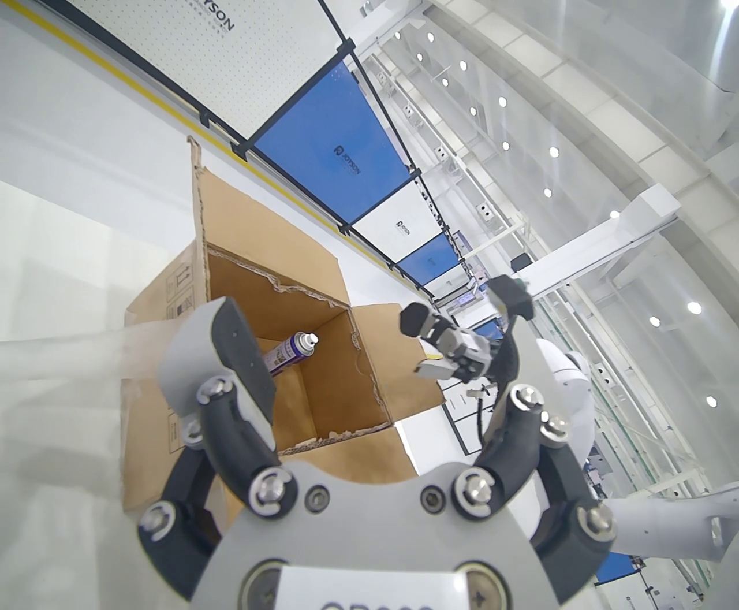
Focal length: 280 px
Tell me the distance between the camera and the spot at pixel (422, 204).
About 372 cm
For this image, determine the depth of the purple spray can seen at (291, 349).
About 44 cm
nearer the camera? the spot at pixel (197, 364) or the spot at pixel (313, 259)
The spot at pixel (197, 364)
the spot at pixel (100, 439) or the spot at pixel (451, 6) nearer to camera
The spot at pixel (100, 439)
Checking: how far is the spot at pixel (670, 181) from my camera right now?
About 367 cm
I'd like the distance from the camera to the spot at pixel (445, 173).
About 635 cm
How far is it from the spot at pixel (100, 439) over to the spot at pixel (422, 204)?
About 388 cm
